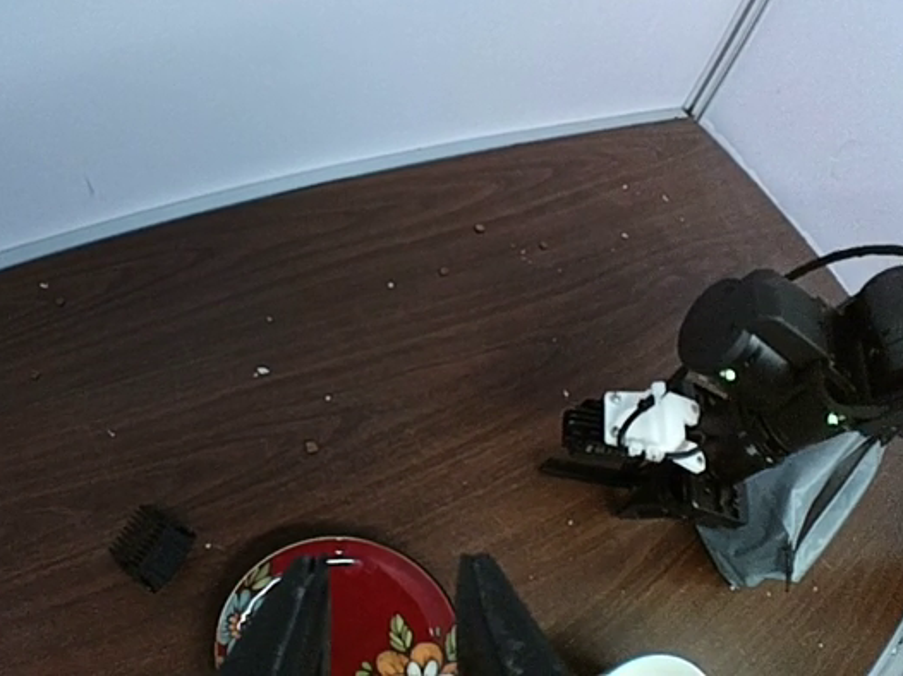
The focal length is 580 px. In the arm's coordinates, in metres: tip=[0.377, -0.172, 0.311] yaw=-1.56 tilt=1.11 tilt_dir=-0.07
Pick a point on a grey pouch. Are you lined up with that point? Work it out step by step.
Grey pouch: pixel (802, 500)
Going straight down, the gripper lands at: (317, 648)
Gap right in the picture ≈ 0.350 m
Gap up in the picture ≈ 0.069 m
Picture right, in the arm's axes = (cos(yaw), sin(yaw)) = (cos(-1.56), sin(-1.56)) = (0.011, -1.000)
Picture up, in the arm's axes = (-sin(yaw), cos(yaw)) = (1.000, 0.011)
Move = gap right × picture right + gap up × picture up = 0.350 × (0.011, -1.000) + 0.069 × (1.000, 0.011) = (0.073, -0.349) m
New position = tip + move = (0.377, -0.172) + (0.073, -0.349) = (0.450, -0.521) m
Distance to move = √(0.073² + (-0.349)²) = 0.357 m
Lined up (within 0.02 m)? 0.357 ≥ 0.02, so no
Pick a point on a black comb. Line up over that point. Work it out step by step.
Black comb: pixel (153, 546)
Going straight down, the gripper lands at: (317, 648)
Gap right in the picture ≈ -0.113 m
Gap up in the picture ≈ 0.056 m
Picture right, in the arm's axes = (cos(yaw), sin(yaw)) = (cos(-1.56), sin(-1.56)) = (0.011, -1.000)
Picture up, in the arm's axes = (-sin(yaw), cos(yaw)) = (1.000, 0.011)
Move = gap right × picture right + gap up × picture up = -0.113 × (0.011, -1.000) + 0.056 × (1.000, 0.011) = (0.055, 0.114) m
New position = tip + move = (0.377, -0.172) + (0.055, 0.114) = (0.432, -0.058) m
Distance to move = √(0.055² + 0.114²) = 0.127 m
Lined up to begin with (within 0.02 m)? 0.127 ≥ 0.02, so no
